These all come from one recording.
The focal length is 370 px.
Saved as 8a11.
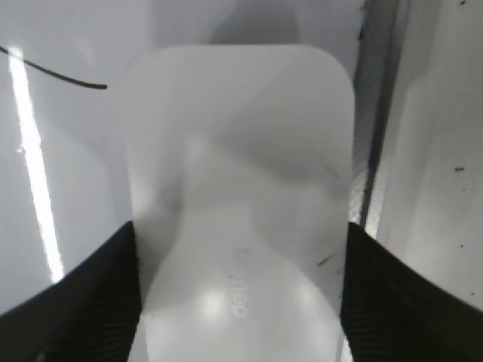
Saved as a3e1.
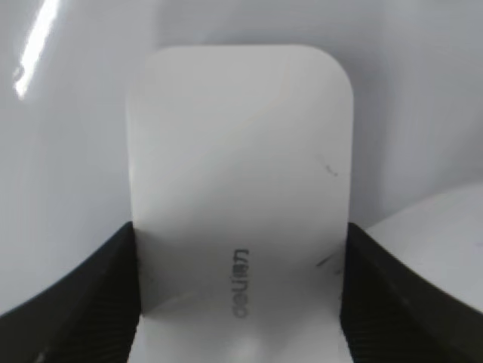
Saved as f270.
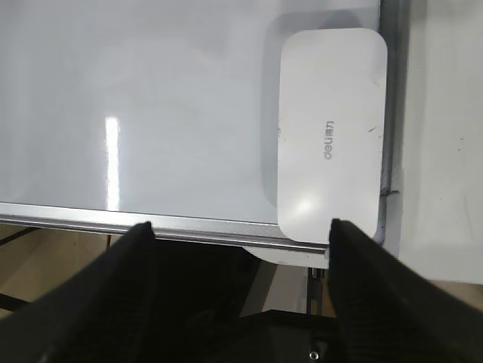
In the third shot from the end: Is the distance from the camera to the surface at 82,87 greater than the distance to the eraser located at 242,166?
yes

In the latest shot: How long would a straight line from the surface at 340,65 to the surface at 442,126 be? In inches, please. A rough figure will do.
About 3 in, straight-line.

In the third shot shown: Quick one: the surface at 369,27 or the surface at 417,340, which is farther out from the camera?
The more distant is the surface at 369,27.

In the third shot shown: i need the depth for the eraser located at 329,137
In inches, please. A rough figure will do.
Roughly 9 in.

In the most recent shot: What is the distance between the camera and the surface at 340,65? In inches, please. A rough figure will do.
It's about 9 in away.

